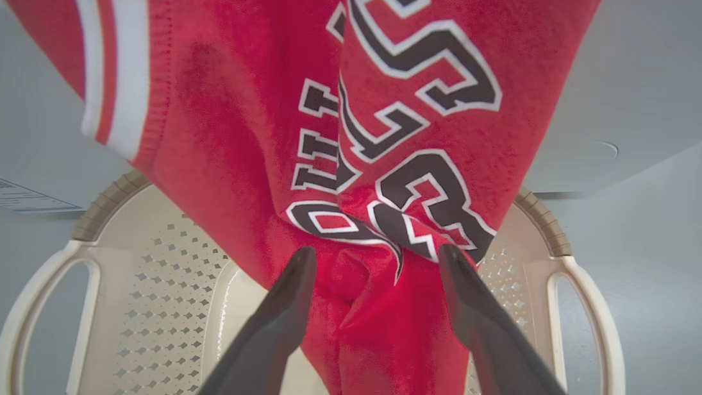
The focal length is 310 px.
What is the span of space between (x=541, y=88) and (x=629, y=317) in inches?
14.26

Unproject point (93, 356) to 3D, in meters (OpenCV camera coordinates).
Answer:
(-0.143, 0.089, 0.174)

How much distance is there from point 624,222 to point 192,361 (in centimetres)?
44.8

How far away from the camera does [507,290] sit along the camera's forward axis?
0.182 m

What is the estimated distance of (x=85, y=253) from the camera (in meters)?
0.172

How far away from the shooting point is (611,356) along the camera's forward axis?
123 mm

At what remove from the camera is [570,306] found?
0.290m

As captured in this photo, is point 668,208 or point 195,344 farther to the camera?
point 668,208

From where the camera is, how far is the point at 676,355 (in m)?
0.291

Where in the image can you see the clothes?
(375, 333)

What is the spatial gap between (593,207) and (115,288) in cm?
43.3

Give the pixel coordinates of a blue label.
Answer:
[2,192]

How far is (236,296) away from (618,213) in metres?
0.408

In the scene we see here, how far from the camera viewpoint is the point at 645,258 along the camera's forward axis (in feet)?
1.040

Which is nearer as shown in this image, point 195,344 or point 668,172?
point 195,344

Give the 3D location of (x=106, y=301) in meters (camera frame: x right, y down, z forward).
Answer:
(-0.141, 0.060, 0.184)

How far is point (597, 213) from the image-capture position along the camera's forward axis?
0.324 metres

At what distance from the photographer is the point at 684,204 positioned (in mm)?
341

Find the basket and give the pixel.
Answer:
(540, 215)
